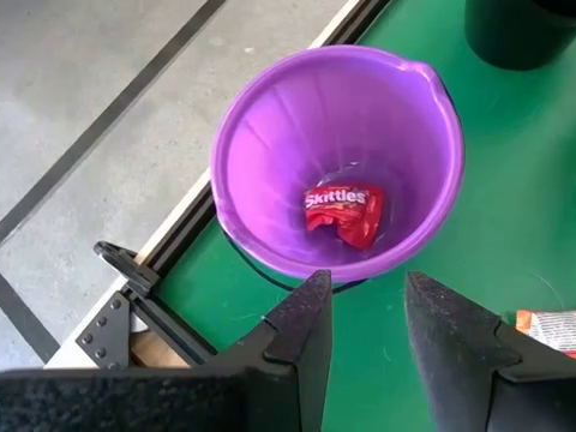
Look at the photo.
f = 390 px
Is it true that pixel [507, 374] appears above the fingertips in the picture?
No
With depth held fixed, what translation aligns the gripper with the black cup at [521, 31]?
Right 15.1 cm, then up 9.5 cm
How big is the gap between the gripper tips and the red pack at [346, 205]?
24.7 cm
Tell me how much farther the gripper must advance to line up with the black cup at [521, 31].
27.5 cm
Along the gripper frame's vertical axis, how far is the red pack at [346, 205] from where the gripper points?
Down 5.3 cm
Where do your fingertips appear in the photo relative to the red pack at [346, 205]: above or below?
Below
